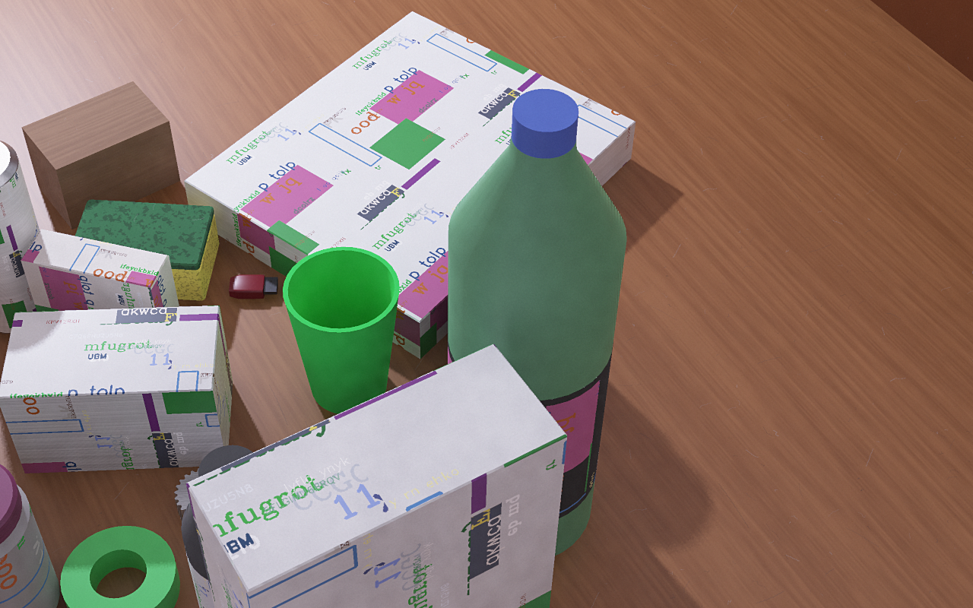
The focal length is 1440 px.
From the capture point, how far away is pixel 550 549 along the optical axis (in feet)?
2.373

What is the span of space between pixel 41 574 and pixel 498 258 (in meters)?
0.322

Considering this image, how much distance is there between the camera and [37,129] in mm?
1014

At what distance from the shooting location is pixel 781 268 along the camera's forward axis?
101.9 centimetres

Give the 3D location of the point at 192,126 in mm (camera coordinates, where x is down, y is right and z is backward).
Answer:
(-136, -225, -1107)

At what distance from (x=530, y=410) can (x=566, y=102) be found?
0.464 ft

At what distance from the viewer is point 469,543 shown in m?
0.673

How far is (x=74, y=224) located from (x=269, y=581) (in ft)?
1.653

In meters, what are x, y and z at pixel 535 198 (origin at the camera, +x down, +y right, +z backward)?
(-0.048, 0.023, -0.664)

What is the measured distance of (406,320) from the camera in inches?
36.89

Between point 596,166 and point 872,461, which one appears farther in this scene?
point 596,166

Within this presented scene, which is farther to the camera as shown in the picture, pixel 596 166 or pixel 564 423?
pixel 596 166

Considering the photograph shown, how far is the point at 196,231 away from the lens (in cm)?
97.9

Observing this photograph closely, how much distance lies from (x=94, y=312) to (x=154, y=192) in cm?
20.0

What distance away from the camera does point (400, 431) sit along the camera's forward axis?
25.74 inches

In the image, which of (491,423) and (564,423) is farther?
(564,423)

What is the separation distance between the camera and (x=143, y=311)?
2.883ft
